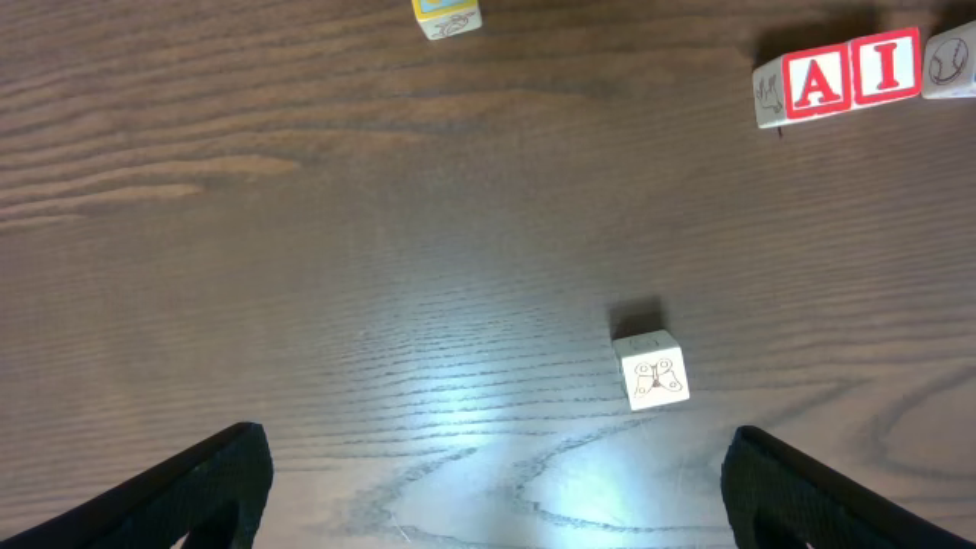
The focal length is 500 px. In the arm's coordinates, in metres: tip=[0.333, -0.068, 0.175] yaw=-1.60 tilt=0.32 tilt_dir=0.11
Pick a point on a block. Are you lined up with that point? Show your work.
Block: pixel (648, 351)
Going straight down, the gripper lands at: (505, 290)
Offset right in the image: about 0.072 m
Offset up in the image: about -0.024 m
Image right, in the arm's axes = (cos(yaw), sin(yaw)) = (cos(-1.60), sin(-1.60)) = (-0.029, -1.000)
Image up, in the arm's axes = (-sin(yaw), cos(yaw)) = (1.000, -0.029)
Move = offset right * image right + offset up * image up = 0.072 * (-0.029, -1.000) + (-0.024) * (1.000, -0.029) = (-0.026, -0.071) m
Goal = tip + move = (0.333, -0.068) + (-0.026, -0.071) = (0.307, -0.139) m
Length of the move = sqrt((-0.026)^2 + (-0.071)^2) = 0.076 m
Lined up (within 0.02 m)? 0.076 >= 0.02, so no
